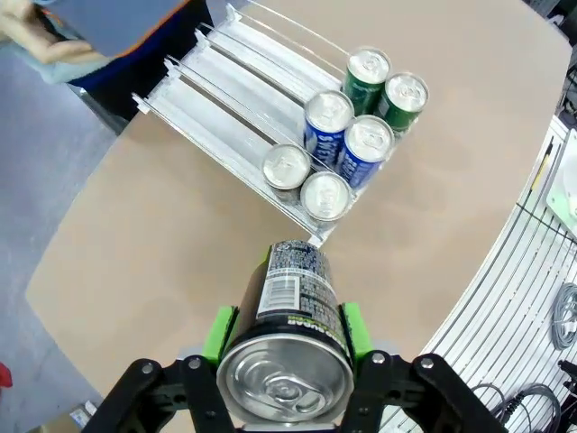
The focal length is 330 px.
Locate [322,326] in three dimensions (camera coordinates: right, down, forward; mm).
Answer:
(11, 37, 108)

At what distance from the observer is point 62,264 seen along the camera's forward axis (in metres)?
0.474

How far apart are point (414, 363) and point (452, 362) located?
57.7 cm

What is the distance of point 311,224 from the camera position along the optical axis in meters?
0.442

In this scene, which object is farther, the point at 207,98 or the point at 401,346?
the point at 207,98

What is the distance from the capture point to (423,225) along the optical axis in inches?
17.71

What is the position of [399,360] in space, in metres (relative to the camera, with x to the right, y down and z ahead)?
(0.040, 0.051, 0.105)

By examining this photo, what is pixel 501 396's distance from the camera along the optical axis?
0.506 meters

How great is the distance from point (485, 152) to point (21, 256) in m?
2.099

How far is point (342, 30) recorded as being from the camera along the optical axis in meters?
0.493

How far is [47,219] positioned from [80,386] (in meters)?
0.909

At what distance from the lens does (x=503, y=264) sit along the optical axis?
1.847 ft

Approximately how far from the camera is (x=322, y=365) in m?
0.100

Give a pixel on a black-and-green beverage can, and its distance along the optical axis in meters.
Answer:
(294, 289), 0.130 meters

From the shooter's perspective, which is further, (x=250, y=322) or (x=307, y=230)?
(x=307, y=230)

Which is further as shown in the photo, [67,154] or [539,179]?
[67,154]

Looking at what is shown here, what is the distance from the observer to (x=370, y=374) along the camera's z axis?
9.5 cm

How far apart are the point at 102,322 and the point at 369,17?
0.702 meters
